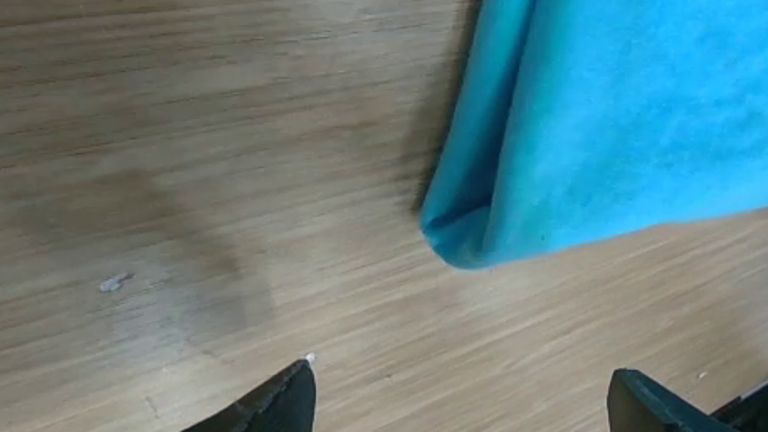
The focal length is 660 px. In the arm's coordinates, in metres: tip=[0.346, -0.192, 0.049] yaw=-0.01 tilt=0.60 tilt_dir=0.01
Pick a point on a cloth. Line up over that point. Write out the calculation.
Cloth: pixel (693, 51)
Where the gripper would land: (383, 269)
Gap right in the picture: about 0.079 m
Gap up in the picture: about 0.045 m
Picture right, in the arm's axes = (cos(yaw), sin(yaw)) = (cos(-0.01), sin(-0.01)) = (1.000, -0.010)
Picture up, in the arm's axes = (-sin(yaw), cos(yaw)) = (0.010, 1.000)
Move = gap right * picture right + gap up * picture up = 0.079 * (1.000, -0.010) + 0.045 * (0.010, 1.000) = (0.079, 0.044) m
Goal = tip + move = (0.346, -0.192) + (0.079, 0.044) = (0.425, -0.148) m
Length of the move = sqrt(0.079^2 + 0.044^2) = 0.090 m
Lined up before moving (within 0.02 m)? 0.090 >= 0.02, so no
